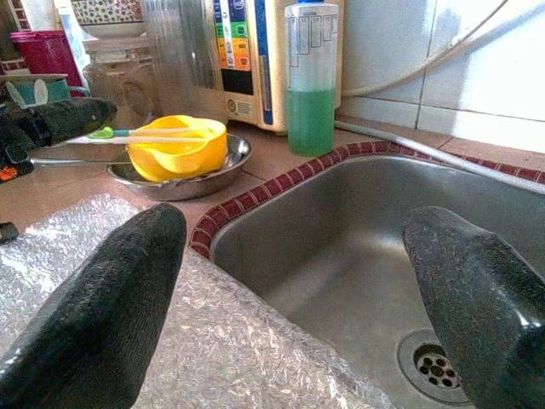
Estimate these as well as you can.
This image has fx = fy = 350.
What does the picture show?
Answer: It shows a kitchen counter and a metal sink seen from behind two black gripper fingers.
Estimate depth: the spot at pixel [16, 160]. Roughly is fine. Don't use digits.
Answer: Two hundred forty-six millimetres
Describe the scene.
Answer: A metal sink is set into a tiled counter with a dark red tile border. Beside it are a bottle of green liquid, a yellow container resting in a metal dish, and a cream-coloured appliance against the wall. Two dark gripper fingers reach in from the bottom, and a shiny silvery sheet covers the counter at the left.
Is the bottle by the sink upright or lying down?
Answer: It is standing upright.
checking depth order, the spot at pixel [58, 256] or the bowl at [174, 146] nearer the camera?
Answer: The spot at pixel [58, 256]
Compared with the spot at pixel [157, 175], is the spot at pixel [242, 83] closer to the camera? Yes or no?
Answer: No
